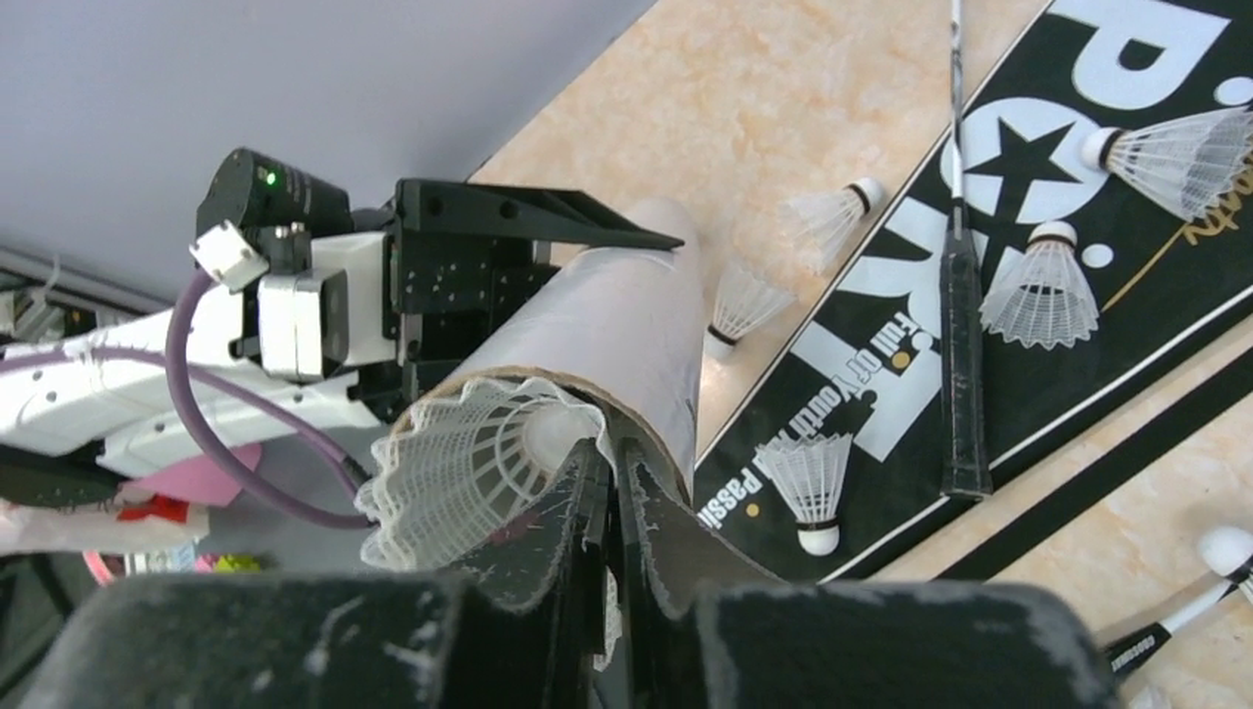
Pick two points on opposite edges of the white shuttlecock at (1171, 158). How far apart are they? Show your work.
Physical span ≈ 5.7 cm
Edge pixels: (1165, 123), (1181, 218)
Span in pixels = √((1181 - 1165)² + (218 - 123)²) = 96 px
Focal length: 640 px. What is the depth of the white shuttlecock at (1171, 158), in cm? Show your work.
Distance from the camera = focal length · physical span / span in pixels = 640 · 5.7 / 96 = 38.0 cm
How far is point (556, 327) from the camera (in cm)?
16.1
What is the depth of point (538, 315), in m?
0.175
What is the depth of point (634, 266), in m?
0.251
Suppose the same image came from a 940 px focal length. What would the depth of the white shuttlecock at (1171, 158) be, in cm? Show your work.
Distance from the camera = focal length · physical span / span in pixels = 940 · 5.7 / 96 = 55.8 cm
